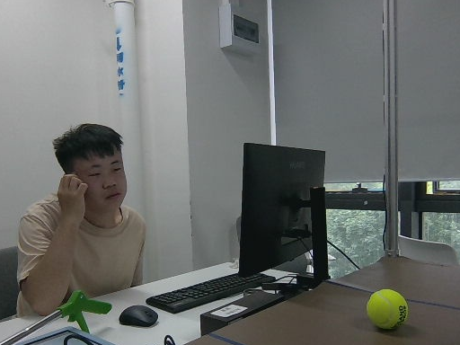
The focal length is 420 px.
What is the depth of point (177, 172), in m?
2.39
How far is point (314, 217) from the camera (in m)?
1.13
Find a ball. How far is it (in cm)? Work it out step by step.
Pixel: (387, 306)
Edges: (378, 291), (396, 326)
Size in pixels = sqrt((396 - 378)**2 + (326 - 291)**2) = 39 px
Actual size ~ 6.4 cm
Depth = focal length * actual size / size in pixels = 420 * 6.4 / 39 = 68.9 cm
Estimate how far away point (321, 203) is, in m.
1.12
